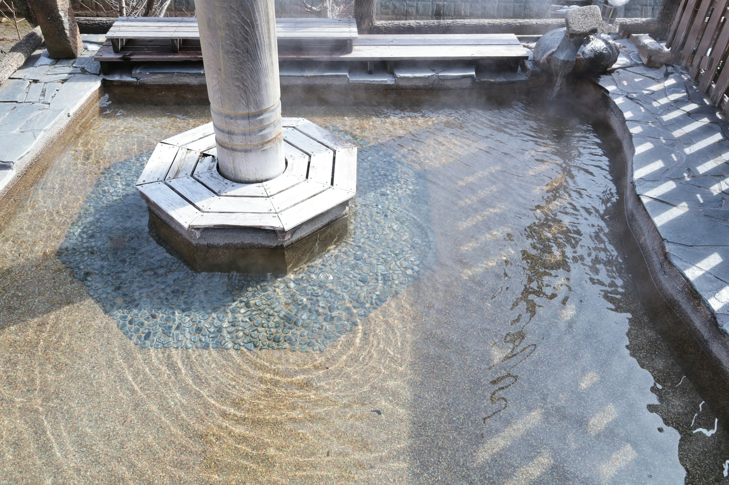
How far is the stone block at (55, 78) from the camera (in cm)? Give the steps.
Opposite edges: (40, 78), (71, 77)
True size ≈ 37.3 cm
Size in the image = sqrt((71 - 40)^2 + (78 - 77)^2) = 31 px
Focal length ≈ 460 px
Depth = focal length * true size / size in the image = 460 * 37.3 / 31 = 553.5 cm
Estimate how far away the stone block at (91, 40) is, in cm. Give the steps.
Opposite edges: (81, 38), (106, 38)
True size ≈ 35.4 cm
Size in the image = 106 - 81 = 25 px
Depth = focal length * true size / size in the image = 460 * 35.4 / 25 = 651.4 cm
